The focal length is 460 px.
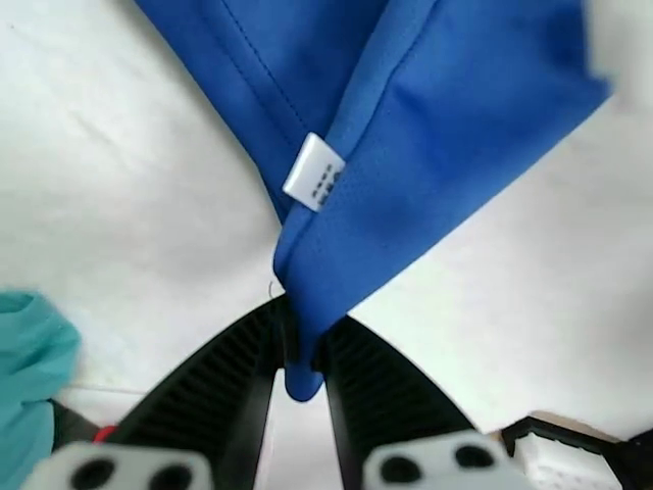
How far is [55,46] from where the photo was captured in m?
0.136

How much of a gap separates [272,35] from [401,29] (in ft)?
0.117

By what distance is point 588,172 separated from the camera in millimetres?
163

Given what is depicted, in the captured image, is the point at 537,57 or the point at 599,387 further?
the point at 599,387

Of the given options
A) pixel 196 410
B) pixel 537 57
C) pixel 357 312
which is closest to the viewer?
pixel 196 410

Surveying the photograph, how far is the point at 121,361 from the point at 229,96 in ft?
0.405

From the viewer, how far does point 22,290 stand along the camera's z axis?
173 millimetres

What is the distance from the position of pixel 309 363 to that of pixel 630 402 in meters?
0.188

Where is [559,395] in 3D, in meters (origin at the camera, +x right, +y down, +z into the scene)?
(0.115, 0.073, 0.219)

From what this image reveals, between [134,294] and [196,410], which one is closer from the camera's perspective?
[196,410]

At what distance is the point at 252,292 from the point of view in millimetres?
182

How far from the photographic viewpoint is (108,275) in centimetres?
17.5

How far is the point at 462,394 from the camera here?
215mm

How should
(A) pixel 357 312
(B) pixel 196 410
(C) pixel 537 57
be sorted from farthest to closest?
1. (A) pixel 357 312
2. (C) pixel 537 57
3. (B) pixel 196 410

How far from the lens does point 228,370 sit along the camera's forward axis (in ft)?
0.330

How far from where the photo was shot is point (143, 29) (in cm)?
13.4

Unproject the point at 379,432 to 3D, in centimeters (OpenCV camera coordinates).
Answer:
(1.1, 3.5, 8.5)

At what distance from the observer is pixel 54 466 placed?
7.0 cm

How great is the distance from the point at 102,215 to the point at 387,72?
107 millimetres

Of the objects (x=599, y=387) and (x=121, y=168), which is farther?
(x=599, y=387)

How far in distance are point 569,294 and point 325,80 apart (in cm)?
13.3

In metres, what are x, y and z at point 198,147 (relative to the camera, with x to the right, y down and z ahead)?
(-0.038, -0.030, 0.152)

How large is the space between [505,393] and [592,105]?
5.23 inches
